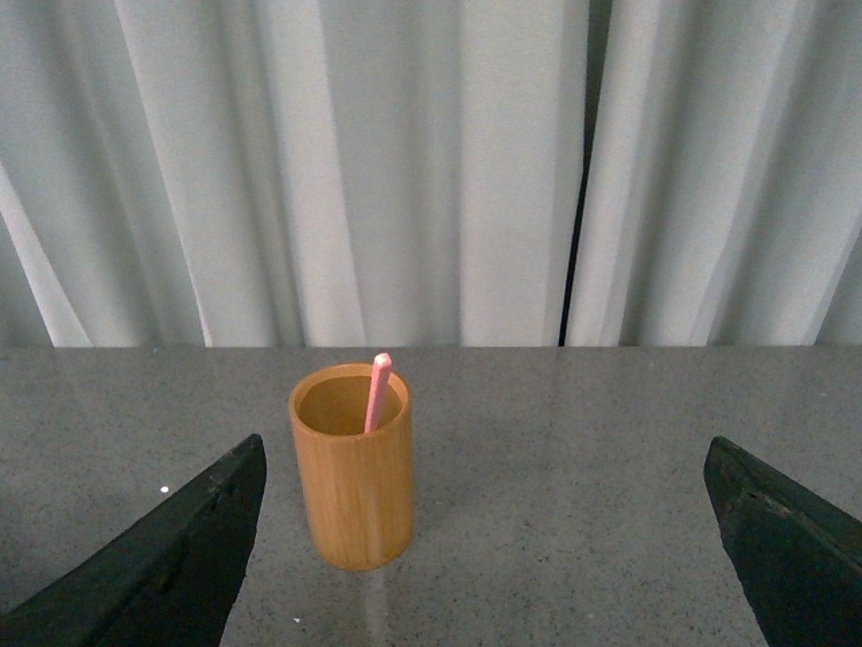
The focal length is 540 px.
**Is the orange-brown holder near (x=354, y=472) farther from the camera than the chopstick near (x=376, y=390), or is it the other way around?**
the orange-brown holder

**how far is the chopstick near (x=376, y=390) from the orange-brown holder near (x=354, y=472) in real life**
8.2 centimeters

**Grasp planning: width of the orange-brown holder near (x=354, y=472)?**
7.6 centimeters

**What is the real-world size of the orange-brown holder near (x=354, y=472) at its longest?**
15.1 centimeters

